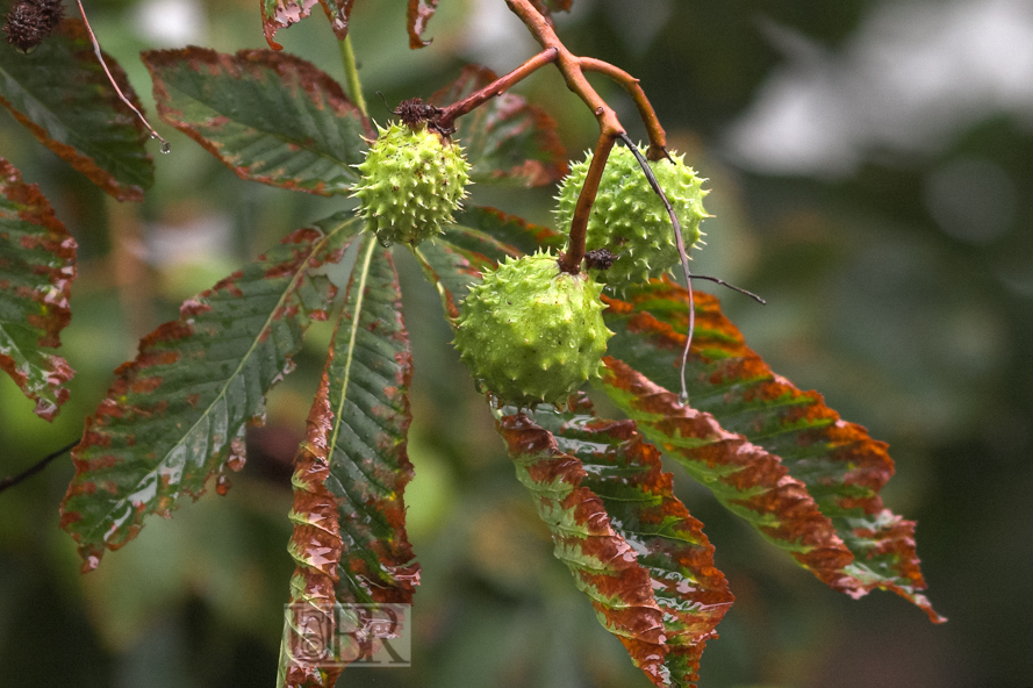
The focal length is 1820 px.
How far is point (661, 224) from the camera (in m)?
0.603
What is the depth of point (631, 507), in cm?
57.3
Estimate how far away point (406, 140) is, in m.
0.579
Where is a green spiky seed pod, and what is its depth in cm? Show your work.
Location: (531, 330)
Edges: (456, 345), (603, 315)
Size in pixels = sqrt((603 - 456)^2 + (345 - 315)^2) = 150 px
Actual size: about 4.7 cm
Depth = focal length * actual size / size in pixels = 1820 * 4.7 / 150 = 57.0 cm
